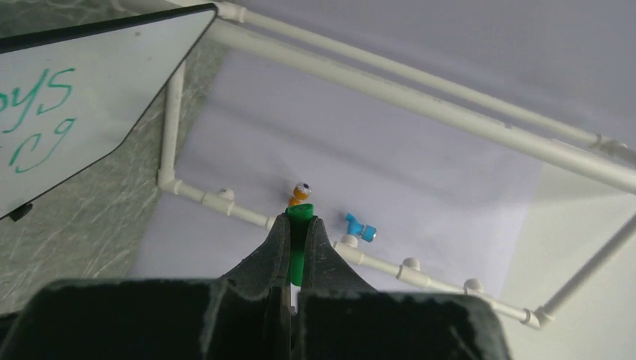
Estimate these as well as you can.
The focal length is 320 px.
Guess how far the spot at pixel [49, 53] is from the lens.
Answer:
About 19.1 cm.
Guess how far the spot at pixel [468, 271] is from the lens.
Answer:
About 83.5 cm.
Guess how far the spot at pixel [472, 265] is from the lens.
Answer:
About 83.7 cm.
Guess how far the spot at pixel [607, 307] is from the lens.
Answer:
About 81.0 cm.
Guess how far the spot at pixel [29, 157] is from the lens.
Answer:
About 28.7 cm.
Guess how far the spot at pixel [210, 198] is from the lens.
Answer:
About 69.9 cm.
